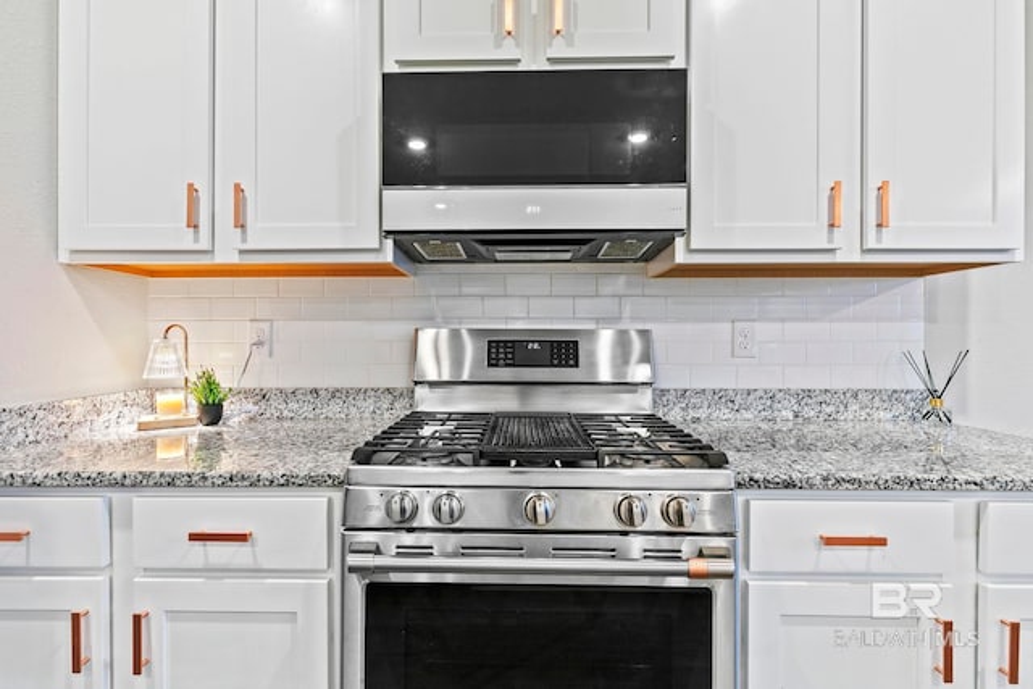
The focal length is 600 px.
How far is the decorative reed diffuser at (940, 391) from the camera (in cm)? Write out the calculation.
Edge pixels: (924, 352), (924, 420)
Actual size ≈ 21.7 cm
Apparent size = 420 - 352 = 68 px
Distance from the camera = focal length · actual size / apparent size = 600 · 21.7 / 68 = 191.5 cm
